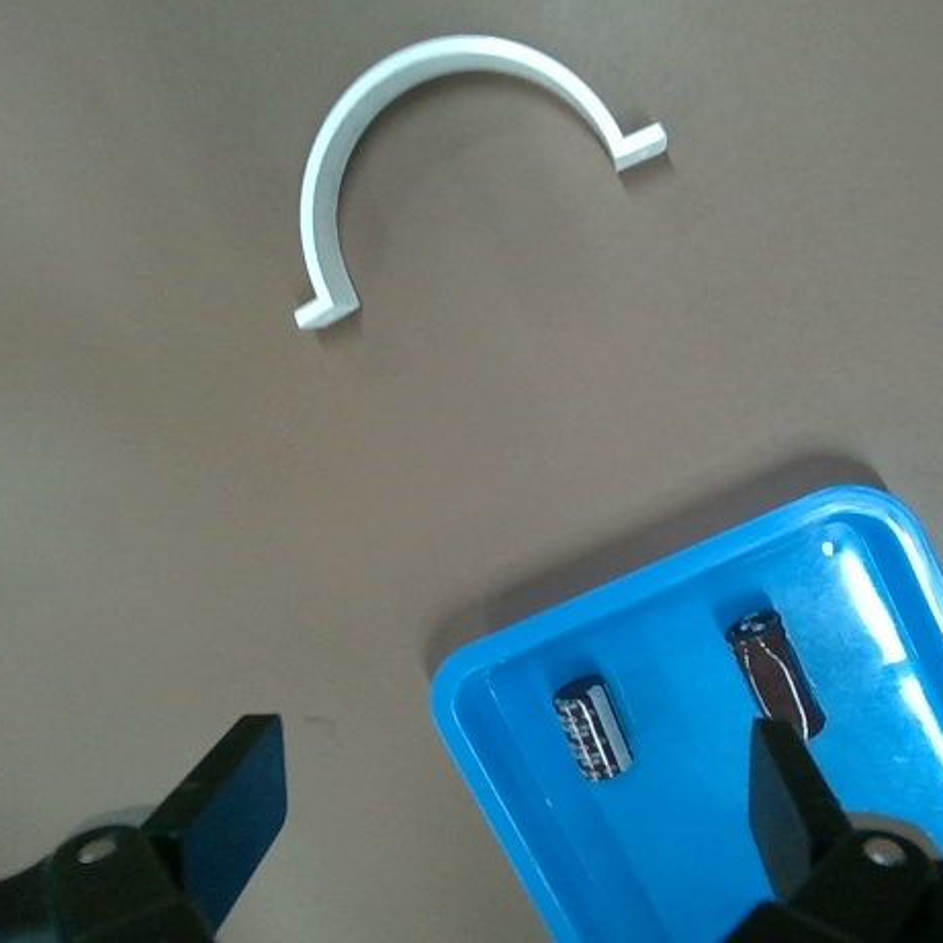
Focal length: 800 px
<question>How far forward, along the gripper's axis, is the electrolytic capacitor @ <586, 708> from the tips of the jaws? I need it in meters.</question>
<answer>0.23</answer>
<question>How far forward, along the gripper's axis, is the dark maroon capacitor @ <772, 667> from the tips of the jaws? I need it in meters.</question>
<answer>0.22</answer>
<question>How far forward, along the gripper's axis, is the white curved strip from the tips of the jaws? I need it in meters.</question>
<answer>0.22</answer>
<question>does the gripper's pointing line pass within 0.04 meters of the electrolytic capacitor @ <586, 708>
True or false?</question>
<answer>False</answer>
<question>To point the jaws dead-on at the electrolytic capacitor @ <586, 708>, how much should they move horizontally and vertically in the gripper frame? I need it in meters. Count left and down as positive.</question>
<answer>-0.02, 0.09</answer>
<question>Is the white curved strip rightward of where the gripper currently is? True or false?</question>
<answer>False</answer>
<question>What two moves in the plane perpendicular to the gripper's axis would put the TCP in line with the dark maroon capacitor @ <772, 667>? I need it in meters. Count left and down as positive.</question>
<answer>-0.11, 0.06</answer>
